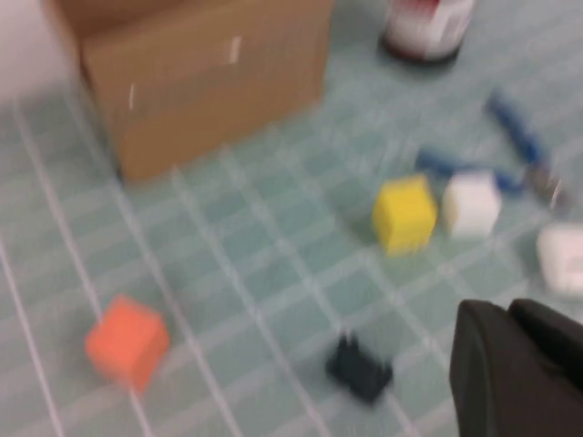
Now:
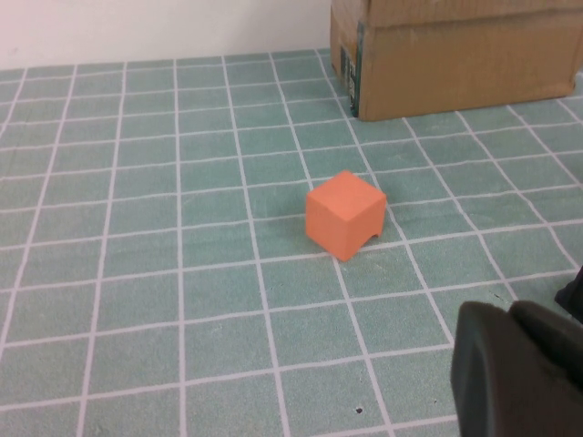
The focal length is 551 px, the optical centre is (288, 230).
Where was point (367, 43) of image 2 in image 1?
[107, 128]
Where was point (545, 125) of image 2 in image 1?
[304, 151]
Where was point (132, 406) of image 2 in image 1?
out of view
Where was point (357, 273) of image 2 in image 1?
[153, 396]
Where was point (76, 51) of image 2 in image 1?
out of view
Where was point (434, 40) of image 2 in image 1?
[176, 108]
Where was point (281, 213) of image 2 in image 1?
[67, 340]
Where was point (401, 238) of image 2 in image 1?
[189, 341]
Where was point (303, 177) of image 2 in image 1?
[82, 283]
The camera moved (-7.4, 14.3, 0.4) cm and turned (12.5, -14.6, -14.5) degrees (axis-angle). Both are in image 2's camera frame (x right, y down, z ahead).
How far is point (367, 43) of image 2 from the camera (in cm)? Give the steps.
Same point in image 1: (107, 128)
Lens distortion: small
With the camera's turn undone = (107, 128) rotated by (-12.5, 14.6, 14.5) degrees = (269, 228)
Shift in y = 228 - 43 = 185 px
Pixels from centre = 228 - 230 = -2 px
Depth = (focal length × move down - pixels from centre × move ahead) / shift = (551 × 14.3 - (-2) × 0.4) / 185 = (7879.3 - (-0.8)) / 185 = 7880.1 / 185 = 42.6 cm
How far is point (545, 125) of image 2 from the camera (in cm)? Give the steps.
Same point in image 1: (304, 151)
Lens distortion: small
With the camera's turn undone = (304, 151) rotated by (-12.5, 14.6, 14.5) degrees = (452, 296)
Shift in y = 296 - 125 = 171 px
Pixels from centre = 296 - 230 = 66 px
Depth = (focal length × move down - pixels from centre × move ahead) / shift = (551 × 14.3 - 66 × 0.4) / 171 = (7879.3 - 26.4) / 171 = 7852.9 / 171 = 45.9 cm
